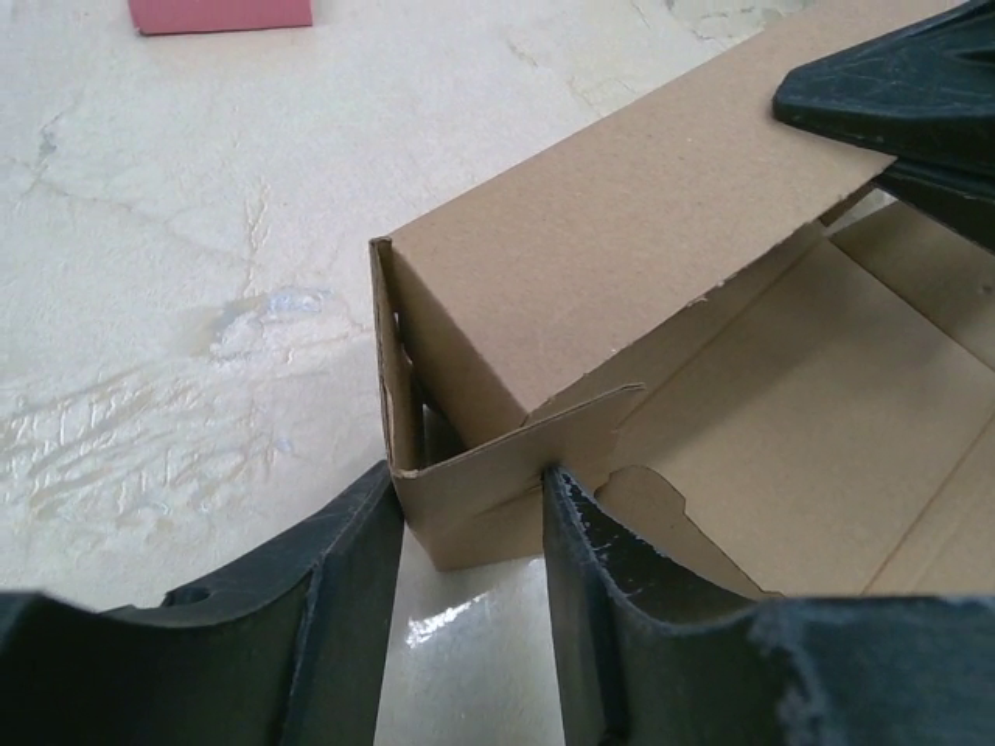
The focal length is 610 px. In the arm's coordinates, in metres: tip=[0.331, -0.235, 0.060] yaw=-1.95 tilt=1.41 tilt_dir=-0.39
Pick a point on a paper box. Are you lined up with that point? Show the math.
Paper box: at (638, 311)
Spot straight below the gripper: (473, 478)
Gap right in the image ≈ 0.030 m
Gap up in the image ≈ 0.015 m
Image right, in the arm's axes = (cos(yaw), sin(yaw)) = (cos(-1.95), sin(-1.95)) = (-0.370, -0.929)
Image up, in the arm's axes = (-sin(yaw), cos(yaw)) = (0.929, -0.370)
Move = gap right · image right + gap up · image up = 0.030 · (-0.370, -0.929) + 0.015 · (0.929, -0.370) = (0.003, -0.033) m
New position = tip + move = (0.331, -0.235) + (0.003, -0.033) = (0.334, -0.268) m
Distance to move = √(0.003² + (-0.033)²) = 0.033 m
Lined up (within 0.02 m)? 0.033 ≥ 0.02, so no
